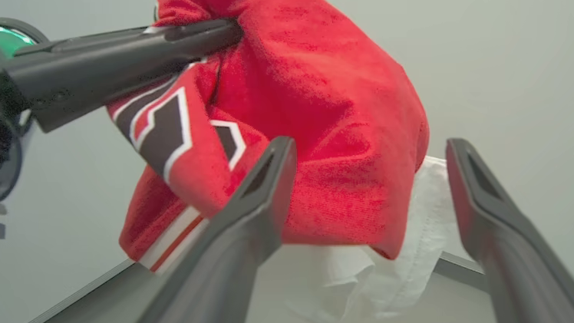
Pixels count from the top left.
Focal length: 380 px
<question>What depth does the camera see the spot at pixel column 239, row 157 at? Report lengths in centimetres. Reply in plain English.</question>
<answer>The spot at pixel column 239, row 157 appears at a camera distance of 14.4 cm.</answer>
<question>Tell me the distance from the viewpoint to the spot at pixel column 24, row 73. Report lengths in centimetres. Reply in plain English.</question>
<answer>The camera is separated from the spot at pixel column 24, row 73 by 15.4 cm.</answer>
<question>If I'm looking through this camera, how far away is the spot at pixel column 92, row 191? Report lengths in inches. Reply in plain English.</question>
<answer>The distance from the camera to the spot at pixel column 92, row 191 is 27.1 in.</answer>
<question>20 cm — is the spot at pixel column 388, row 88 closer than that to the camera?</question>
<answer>yep</answer>
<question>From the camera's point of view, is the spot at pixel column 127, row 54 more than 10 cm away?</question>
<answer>yep</answer>
